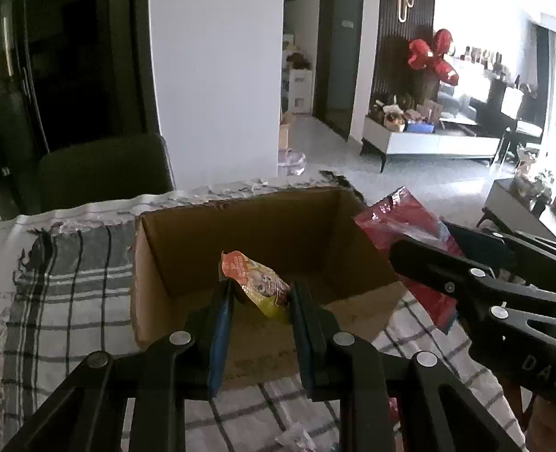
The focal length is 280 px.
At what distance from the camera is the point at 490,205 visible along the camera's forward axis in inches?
60.41

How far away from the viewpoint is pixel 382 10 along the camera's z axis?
166.0 centimetres

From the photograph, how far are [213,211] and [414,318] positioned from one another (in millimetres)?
307

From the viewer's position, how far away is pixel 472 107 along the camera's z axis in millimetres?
2491

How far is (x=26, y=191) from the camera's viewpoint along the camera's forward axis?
3.745 ft

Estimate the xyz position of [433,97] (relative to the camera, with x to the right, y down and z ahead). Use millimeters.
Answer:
(1502, -1195, 2129)

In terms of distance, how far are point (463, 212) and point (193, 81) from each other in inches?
84.38

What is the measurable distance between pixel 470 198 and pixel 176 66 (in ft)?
8.205

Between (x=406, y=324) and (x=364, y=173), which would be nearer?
(x=406, y=324)

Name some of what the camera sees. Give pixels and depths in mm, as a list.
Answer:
- open cardboard box (192, 262): 312 mm
- plaid cloth (70, 307): 315 mm
- small orange-and-yellow snack packet (258, 281): 112 mm
- red hawthorn snack bag (404, 221): 138 mm

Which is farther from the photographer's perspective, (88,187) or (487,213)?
(487,213)

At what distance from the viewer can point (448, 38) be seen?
70.26 inches

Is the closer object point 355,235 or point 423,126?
point 355,235

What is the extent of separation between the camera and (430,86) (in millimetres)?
2037

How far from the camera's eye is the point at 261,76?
3.796 ft

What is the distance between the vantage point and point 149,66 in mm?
955

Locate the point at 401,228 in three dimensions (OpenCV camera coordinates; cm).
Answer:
(6.4, 0.2, 13.4)

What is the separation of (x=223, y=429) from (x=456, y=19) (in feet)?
10.926
